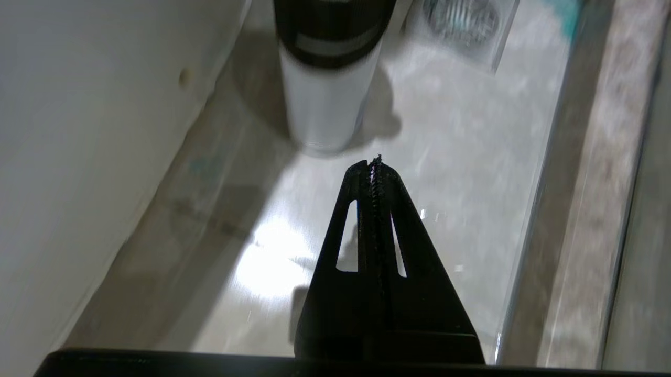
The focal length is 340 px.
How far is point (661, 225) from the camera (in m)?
0.259
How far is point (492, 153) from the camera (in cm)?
32.2
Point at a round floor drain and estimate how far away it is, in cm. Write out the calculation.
Location: (462, 20)
Endpoints: (428, 23), (498, 23)
Size in pixels = 498 - 428 = 70 px
Physical size ≈ 7.8 cm
Depth = focal length · physical size / size in pixels = 340 · 7.8 / 70 = 37.9 cm
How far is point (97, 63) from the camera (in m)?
0.175
